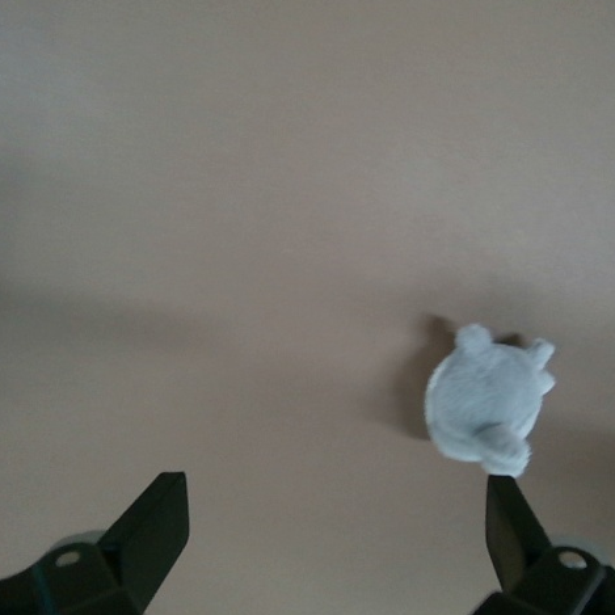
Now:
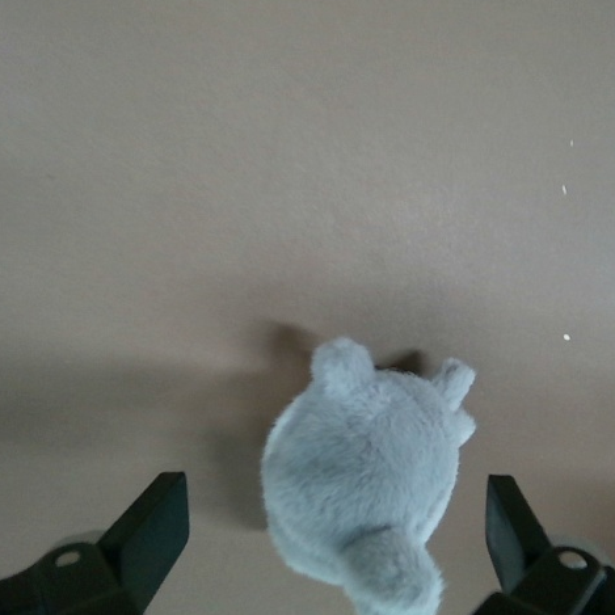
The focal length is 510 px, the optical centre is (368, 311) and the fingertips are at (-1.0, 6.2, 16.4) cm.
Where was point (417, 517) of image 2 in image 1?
[516, 422]
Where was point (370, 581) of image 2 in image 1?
[491, 446]
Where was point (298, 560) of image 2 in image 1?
[450, 445]
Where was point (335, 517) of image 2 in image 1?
[471, 417]
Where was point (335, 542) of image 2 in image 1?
[471, 430]
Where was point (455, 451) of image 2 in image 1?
[539, 394]
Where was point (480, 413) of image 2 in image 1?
[557, 374]
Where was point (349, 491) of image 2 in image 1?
[478, 404]
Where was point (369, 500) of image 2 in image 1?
[490, 409]
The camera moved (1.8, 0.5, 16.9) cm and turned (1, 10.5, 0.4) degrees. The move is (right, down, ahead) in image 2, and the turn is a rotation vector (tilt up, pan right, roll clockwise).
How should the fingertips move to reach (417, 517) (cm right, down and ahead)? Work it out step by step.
Same point in image 1: (516, 422)
Lens distortion: small
Corrected for the turn = (516, 422) rotated by (-1, -10.5, -0.4) degrees = (420, 427)
Disparity in y = 427 − 517 = -90 px
Pixels from centre = 427 − 311 = 116 px
Depth = (focal length × move down − pixels from centre × move ahead) / disparity = (510 × 0.5 − 116 × 16.9) / (-90) = (255 − 1960.4) / (-90) = -1705.4 / (-90) = 18.9 cm
Right of the camera = (x − centre x) × depth / focal length = (417 − 368) × 18.9 / 510 = 1.8 cm
Down from the camera = (y − centre y) × depth / focal length = (517 − 311) × 18.9 / 510 = 7.6 cm
Offset = (right, down, depth) − fingertips = (1.8, 7.6, 18.9) − (-1.0, 6.2, 16.4) = (2.8, 1.4, 2.5) cm
If I closed now, would that point be between the fingertips? no
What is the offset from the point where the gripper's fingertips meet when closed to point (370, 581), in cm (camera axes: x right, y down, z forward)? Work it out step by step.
Same point in image 1: (491, 446)
Lens distortion: small
Corrected for the turn = (491, 446) rotated by (-1, -10.5, -0.4) degrees = (397, 451)
Disparity in y = 451 − 581 = -130 px
Pixels from centre = 451 − 311 = 140 px
Depth = (focal length × move down − pixels from centre × move ahead) / disparity = (510 × 0.5 − 140 × 16.9) / (-130) = (255 − 2366) / (-130) = -2111 / (-130) = 16.2 cm
Right of the camera = (x − centre x) × depth / focal length = (370 − 368) × 16.2 / 510 = 0.1 cm
Down from the camera = (y − centre y) × depth / focal length = (581 − 311) × 16.2 / 510 = 8.6 cm
Offset = (right, down, depth) − fingertips = (0.1, 8.6, 16.2) − (-1.0, 6.2, 16.4) = (1.1, 2.4, -0.2) cm
If I closed now, would that point be between the fingertips? no
